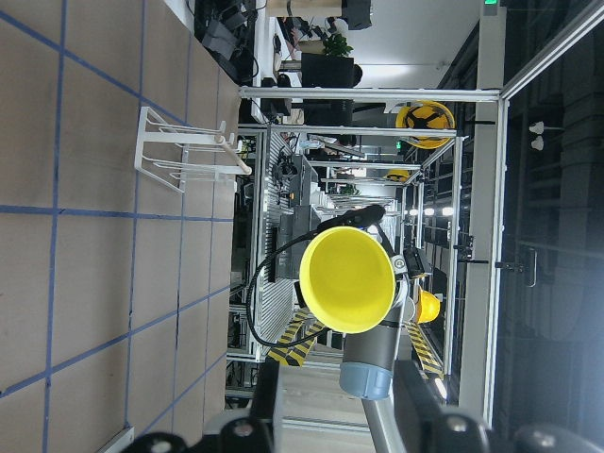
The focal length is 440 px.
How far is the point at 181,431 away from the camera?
1.21 metres

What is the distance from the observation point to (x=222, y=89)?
1392 mm

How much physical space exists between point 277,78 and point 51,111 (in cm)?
210.6

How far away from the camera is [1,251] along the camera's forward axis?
55.3 centimetres

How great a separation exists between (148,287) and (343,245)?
672 millimetres

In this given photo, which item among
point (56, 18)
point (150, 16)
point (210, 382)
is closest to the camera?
point (56, 18)

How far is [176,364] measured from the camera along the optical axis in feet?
3.72

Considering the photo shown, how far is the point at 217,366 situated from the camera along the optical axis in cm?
150.6

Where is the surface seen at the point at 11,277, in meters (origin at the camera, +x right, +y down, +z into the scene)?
(-0.384, 0.065, 0.573)

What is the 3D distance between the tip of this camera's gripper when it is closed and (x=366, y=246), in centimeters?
26.5

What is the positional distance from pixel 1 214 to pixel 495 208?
4.530ft

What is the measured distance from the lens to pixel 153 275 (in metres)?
0.98

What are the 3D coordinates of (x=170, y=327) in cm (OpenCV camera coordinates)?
(-33.3, 24.5, 108.6)

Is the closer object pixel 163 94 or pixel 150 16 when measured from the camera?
pixel 150 16

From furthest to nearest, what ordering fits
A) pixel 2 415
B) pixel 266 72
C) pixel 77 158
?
pixel 266 72, pixel 77 158, pixel 2 415

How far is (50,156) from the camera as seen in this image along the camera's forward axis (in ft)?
2.08

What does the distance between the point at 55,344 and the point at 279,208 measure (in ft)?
6.11

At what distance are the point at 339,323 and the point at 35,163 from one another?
0.48 metres

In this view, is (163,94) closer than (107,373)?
No

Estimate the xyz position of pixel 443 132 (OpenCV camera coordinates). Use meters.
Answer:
(0.650, -0.450, 2.056)

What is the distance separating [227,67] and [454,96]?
758 millimetres

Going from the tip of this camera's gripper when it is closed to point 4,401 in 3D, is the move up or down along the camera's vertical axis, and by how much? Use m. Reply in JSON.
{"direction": "down", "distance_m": 0.170}

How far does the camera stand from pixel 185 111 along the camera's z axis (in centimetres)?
111.2

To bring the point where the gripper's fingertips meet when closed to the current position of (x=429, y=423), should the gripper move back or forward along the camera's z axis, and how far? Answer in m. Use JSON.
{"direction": "back", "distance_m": 0.034}

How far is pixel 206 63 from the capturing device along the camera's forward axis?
124.0 cm

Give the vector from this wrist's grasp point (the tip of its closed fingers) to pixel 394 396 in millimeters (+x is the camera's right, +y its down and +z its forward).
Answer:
(23, 8, 11)

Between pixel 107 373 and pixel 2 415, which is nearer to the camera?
pixel 2 415
